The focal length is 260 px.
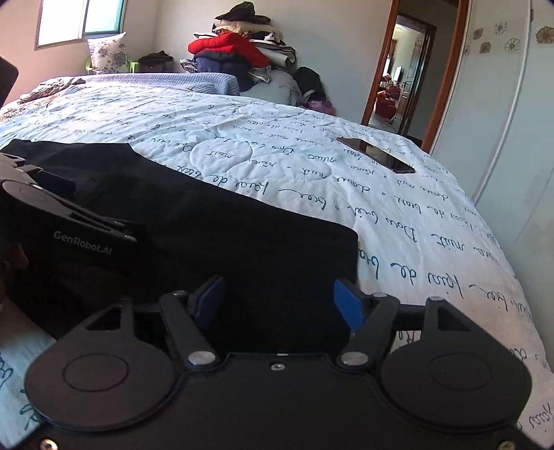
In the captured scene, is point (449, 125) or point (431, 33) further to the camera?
point (431, 33)

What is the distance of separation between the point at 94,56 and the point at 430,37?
165.64 inches

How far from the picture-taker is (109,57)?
1.61 metres

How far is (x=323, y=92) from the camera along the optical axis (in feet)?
6.99

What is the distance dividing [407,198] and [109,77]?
177.8 centimetres

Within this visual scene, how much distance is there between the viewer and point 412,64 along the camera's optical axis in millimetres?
3212

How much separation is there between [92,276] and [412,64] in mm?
4730

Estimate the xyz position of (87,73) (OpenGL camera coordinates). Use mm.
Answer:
(-1731, 1391, -1558)

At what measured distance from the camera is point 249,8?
1622 millimetres

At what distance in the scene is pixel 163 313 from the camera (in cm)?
7.8

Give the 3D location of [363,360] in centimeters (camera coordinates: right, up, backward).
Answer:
(2.1, -3.3, -5.4)

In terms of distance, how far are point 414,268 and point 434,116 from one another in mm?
1485

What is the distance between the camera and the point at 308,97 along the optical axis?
80.65 inches

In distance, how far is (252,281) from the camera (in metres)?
0.15

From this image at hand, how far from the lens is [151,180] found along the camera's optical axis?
230 mm

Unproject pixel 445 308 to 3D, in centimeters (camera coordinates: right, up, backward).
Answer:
(6.1, -3.0, -7.5)

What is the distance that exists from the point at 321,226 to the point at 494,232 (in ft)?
2.29

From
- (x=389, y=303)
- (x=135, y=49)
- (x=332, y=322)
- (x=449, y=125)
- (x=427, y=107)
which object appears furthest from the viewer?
(x=427, y=107)

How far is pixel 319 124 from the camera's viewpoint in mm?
577

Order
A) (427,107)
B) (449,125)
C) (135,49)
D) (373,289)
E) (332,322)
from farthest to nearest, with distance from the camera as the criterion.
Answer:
(427,107) > (135,49) > (449,125) > (373,289) > (332,322)

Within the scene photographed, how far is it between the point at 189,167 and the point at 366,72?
2.41 m

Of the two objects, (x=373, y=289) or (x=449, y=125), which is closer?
(x=373, y=289)

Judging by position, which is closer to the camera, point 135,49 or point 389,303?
point 389,303
